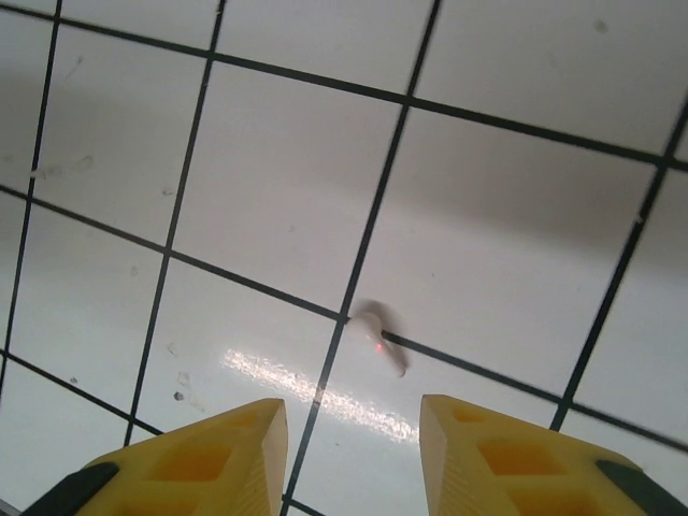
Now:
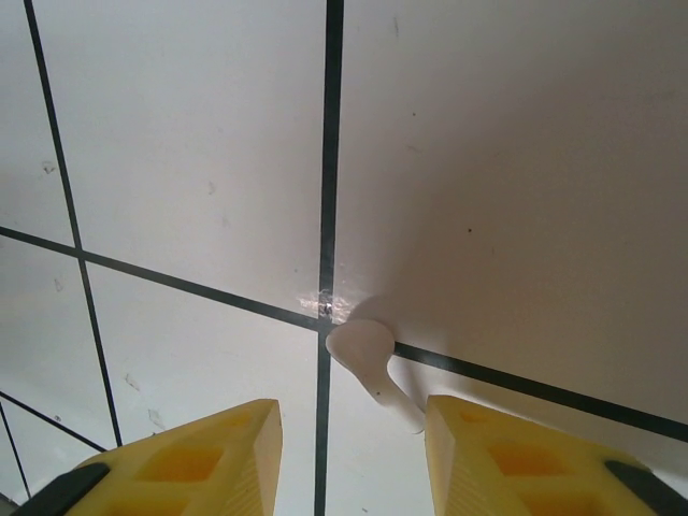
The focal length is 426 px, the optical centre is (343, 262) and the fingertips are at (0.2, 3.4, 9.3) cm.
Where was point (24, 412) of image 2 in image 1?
[33, 374]
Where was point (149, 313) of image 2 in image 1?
[212, 299]
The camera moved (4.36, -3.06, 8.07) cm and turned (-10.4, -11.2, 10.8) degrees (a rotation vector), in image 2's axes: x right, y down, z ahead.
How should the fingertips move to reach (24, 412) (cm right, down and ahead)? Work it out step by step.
Same point in image 1: (33, 374)
Lens distortion: small
Corrected for the turn = (33, 374) rotated by (10.4, 11.2, -10.8) degrees = (169, 328)
Disparity in x = 169 - 24 = 145 px
Pixels from centre = 169 - 343 = -174 px
Depth = (focal length * move right - pixels from centre * move ahead) / disparity = (426 * 4.36 - (-174) * 8.07) / 145 = (1857.36 - (-1404.18)) / 145 = 3261.54 / 145 = 22.5 cm
Right of the camera ~ -17.1 cm
Down from the camera ~ 8.0 cm
From the fingertips = (right, down, depth) - fingertips = (-17.1, 8.0, 22.5) - (0.2, 3.4, 9.3) = (-17.3, 4.6, 13.2) cm
Would closing now pinch that exact spot? no
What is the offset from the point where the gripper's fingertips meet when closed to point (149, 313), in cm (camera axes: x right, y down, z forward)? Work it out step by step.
Same point in image 1: (212, 299)
Lens distortion: small
Corrected for the turn = (212, 299) rotated by (10.4, 11.2, -10.8) degrees = (301, 237)
Disparity in x = 301 - 149 = 152 px
Pixels from centre = 301 - 343 = -42 px
Depth = (focal length * move right - pixels from centre * move ahead) / disparity = (426 * 4.36 - (-42) * 8.07) / 152 = (1857.36 - (-338.94)) / 152 = 2196.3 / 152 = 14.4 cm
Right of the camera = (x - centre x) * depth / focal length = (149 - 343) * 14.4 / 426 = -6.6 cm
Down from the camera = (y - centre y) * depth / focal length = (313 - 262) * 14.4 / 426 = 1.7 cm
From the fingertips = (right, down, depth) - fingertips = (-6.6, 1.7, 14.4) - (0.2, 3.4, 9.3) = (-6.8, -1.7, 5.1) cm
Would closing now pinch that exact spot? no
